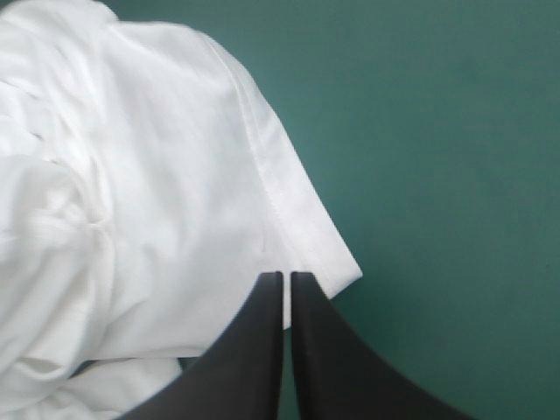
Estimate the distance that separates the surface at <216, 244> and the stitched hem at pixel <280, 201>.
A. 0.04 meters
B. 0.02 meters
A
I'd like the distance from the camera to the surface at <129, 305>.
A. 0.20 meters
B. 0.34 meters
A
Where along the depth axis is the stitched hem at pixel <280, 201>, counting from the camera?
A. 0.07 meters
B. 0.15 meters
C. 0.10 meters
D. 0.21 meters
D
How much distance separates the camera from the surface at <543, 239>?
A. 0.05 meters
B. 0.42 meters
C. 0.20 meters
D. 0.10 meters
C
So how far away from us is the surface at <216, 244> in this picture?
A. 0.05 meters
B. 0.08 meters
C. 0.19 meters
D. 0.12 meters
C
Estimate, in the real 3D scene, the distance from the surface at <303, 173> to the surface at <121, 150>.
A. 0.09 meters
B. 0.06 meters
A
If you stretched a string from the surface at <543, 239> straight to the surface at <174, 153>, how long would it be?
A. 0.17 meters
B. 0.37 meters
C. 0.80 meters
A
